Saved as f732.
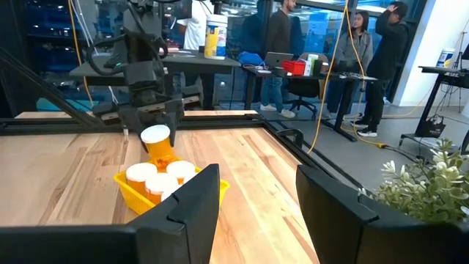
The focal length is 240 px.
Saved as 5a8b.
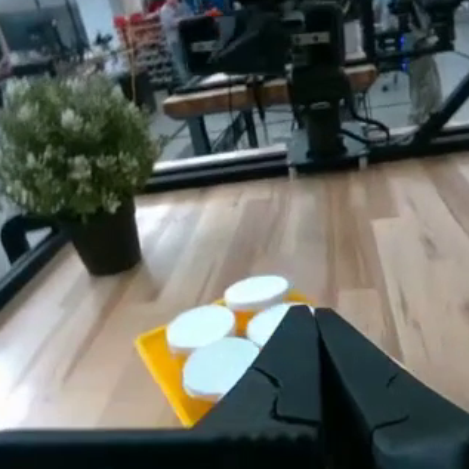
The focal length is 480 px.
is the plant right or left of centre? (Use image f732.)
right
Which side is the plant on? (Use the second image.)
left
